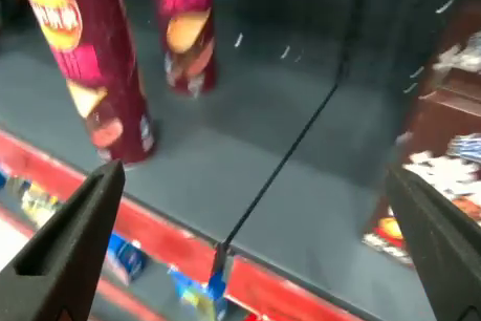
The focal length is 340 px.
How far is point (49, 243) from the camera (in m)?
0.085
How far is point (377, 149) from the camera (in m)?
0.359
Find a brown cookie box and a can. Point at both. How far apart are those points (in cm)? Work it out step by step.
Brown cookie box: at (451, 116), depth ≈ 19.3 cm
Can: at (81, 19), depth ≈ 24.3 cm
Difference in the image plane ≈ 24.5 cm
Depth difference = 24.3 − 19.3 = 5.0 cm
Straight-line distance = √(difference in the image plane² + depth difference²) = √(24.5² + 5.0²) = 25.0 cm
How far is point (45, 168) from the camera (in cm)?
37.6
